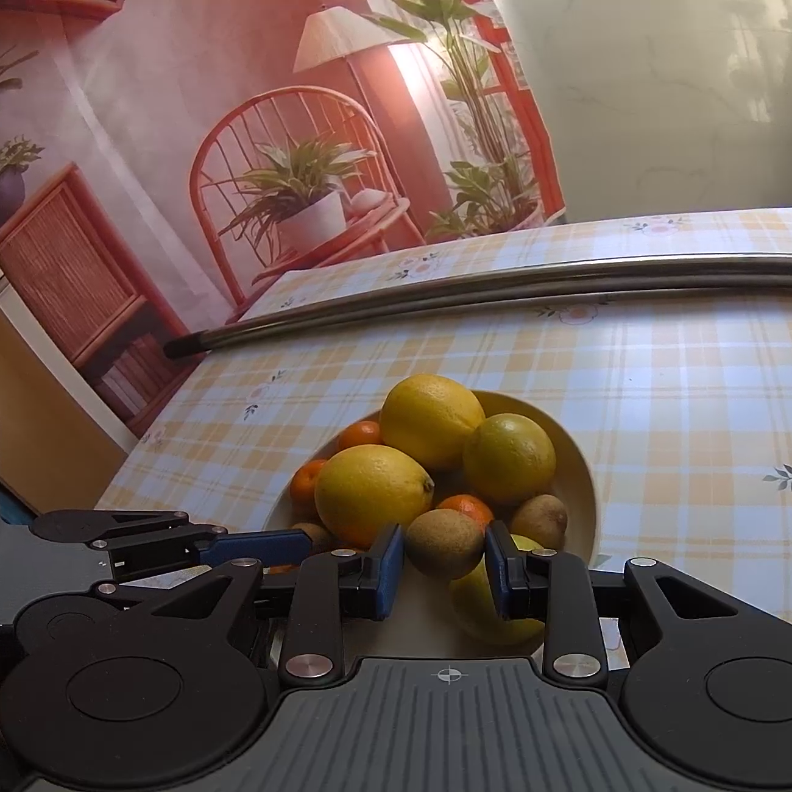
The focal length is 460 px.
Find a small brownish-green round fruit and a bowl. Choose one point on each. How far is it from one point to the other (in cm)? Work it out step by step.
Small brownish-green round fruit: at (442, 543), depth ≈ 13.3 cm
Bowl: at (422, 628), depth ≈ 20.8 cm
Offset in the image plane ≈ 6.5 cm
Depth offset = 20.8 − 13.3 = 7.5 cm
Distance = √(offset in the image plane² + depth offset²) = √(6.5² + 7.5²) = 9.9 cm
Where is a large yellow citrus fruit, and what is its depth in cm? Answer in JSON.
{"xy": [368, 488], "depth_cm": 21.9}
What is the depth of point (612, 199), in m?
1.217
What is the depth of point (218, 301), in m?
0.743
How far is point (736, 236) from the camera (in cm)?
34.0
